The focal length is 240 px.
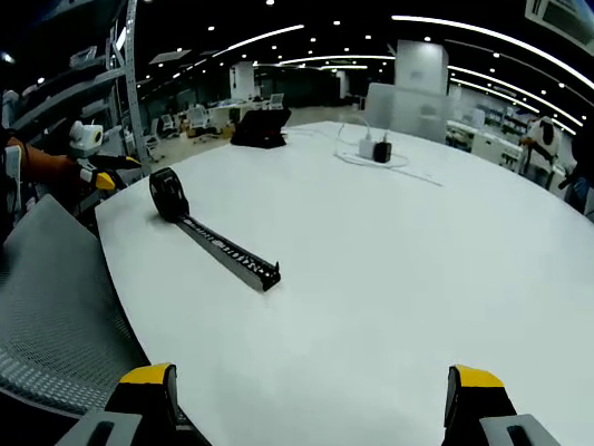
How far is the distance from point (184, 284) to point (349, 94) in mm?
5873

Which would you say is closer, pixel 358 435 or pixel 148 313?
pixel 358 435

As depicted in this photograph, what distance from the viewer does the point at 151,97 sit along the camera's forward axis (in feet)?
13.674

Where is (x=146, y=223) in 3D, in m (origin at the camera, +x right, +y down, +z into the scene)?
(-0.260, -0.006, 0.350)

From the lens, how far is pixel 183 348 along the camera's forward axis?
0.167 m

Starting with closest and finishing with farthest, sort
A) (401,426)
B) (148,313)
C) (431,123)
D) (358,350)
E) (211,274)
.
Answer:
(401,426)
(358,350)
(148,313)
(211,274)
(431,123)

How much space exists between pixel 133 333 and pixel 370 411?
0.233 meters

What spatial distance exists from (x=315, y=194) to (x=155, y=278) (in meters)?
0.271

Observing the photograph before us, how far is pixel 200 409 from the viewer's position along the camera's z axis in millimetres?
122

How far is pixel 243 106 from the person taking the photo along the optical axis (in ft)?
12.095

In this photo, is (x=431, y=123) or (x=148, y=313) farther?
(x=431, y=123)

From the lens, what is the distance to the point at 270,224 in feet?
1.039

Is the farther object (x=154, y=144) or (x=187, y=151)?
(x=154, y=144)

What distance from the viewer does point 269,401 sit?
131 mm

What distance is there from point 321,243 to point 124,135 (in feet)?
4.932

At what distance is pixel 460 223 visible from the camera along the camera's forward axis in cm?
31.1

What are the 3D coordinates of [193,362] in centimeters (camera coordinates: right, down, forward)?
(-8.8, 11.1, 15.6)

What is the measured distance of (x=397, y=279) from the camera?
0.225 metres

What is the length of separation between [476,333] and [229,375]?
0.225 meters

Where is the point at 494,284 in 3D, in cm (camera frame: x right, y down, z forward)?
(23.5, 6.7, 20.2)

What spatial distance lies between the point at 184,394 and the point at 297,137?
0.737 m

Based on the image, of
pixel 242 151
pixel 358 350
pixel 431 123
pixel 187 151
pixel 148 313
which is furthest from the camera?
pixel 187 151

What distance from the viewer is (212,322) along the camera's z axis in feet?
0.627
